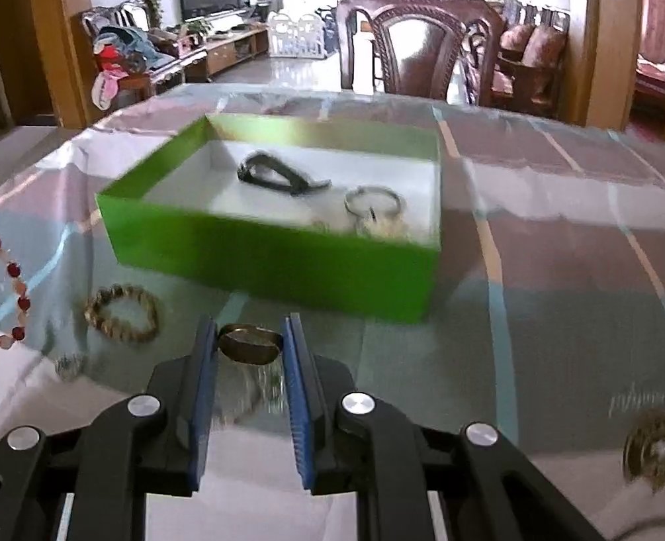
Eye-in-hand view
Find which of the green box near x=258, y=249 and pixel x=55, y=161 lies farther from the camera.
Options: the green box near x=258, y=249 | pixel x=55, y=161
pixel x=55, y=161
Work out how far pixel x=431, y=311 is from the camera's viewpoint.
Options: 17cm | 10cm | 31cm
31cm
What's the distance to pixel x=145, y=9 from the camera position?
Options: 300cm | 137cm
300cm
Check whether the distance from the camera to pixel x=480, y=412 is below 50cm.
Options: No | Yes
Yes
When you look at this photo, can you tell me which of the two, pixel x=66, y=76 or pixel x=218, y=22, is positioned farther away from the camera that took it?
Options: pixel x=66, y=76 | pixel x=218, y=22
pixel x=218, y=22
At what distance from the camera does pixel x=179, y=447 appear?
Options: 12cm | 7cm
7cm
What's the length of the vector from the green box near x=258, y=249 to pixel x=431, y=311?
Options: 7cm | 10cm | 14cm
14cm
Using depth, how far is pixel x=66, y=76 from pixel x=145, y=9?
Options: 181cm | 114cm | 72cm | 287cm
114cm
